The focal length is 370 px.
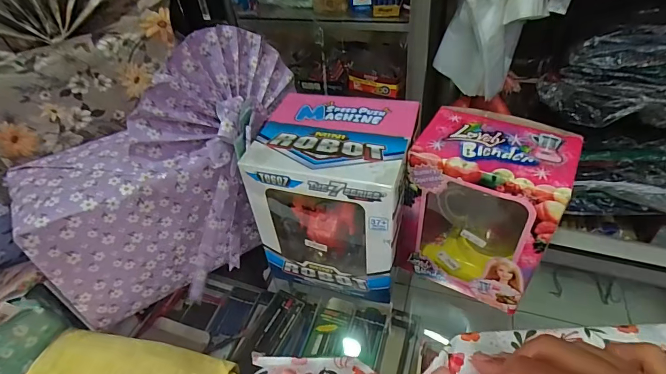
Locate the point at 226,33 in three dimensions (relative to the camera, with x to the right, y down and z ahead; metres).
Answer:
(-0.090, -0.130, 0.317)

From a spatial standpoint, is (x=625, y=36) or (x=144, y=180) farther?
(x=625, y=36)

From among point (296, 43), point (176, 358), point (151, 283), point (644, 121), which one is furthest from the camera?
point (296, 43)

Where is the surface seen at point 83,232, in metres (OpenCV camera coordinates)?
(-0.189, 0.034, 0.283)

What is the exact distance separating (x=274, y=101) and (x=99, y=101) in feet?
0.526

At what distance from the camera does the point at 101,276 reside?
309mm

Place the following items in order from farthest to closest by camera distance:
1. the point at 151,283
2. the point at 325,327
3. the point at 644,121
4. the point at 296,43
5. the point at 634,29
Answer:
the point at 296,43
the point at 644,121
the point at 634,29
the point at 325,327
the point at 151,283

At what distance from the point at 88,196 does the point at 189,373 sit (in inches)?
6.09

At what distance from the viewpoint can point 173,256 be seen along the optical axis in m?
0.342

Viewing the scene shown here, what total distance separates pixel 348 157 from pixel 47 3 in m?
0.300

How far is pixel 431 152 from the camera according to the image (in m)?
0.276

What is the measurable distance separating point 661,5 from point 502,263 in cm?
93.4

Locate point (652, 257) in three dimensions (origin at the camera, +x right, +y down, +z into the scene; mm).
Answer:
(309, 68, 362)

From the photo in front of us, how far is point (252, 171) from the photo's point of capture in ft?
0.923

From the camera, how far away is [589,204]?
3.512 feet

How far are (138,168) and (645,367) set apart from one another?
0.342 metres

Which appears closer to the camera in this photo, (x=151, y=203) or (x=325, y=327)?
(x=151, y=203)

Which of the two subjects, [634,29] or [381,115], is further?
[634,29]

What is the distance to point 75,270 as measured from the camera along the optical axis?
293mm

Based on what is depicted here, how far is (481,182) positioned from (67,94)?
1.153ft

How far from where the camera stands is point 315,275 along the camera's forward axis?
13.63 inches

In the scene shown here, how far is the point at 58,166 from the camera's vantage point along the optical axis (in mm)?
312

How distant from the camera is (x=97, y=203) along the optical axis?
281mm
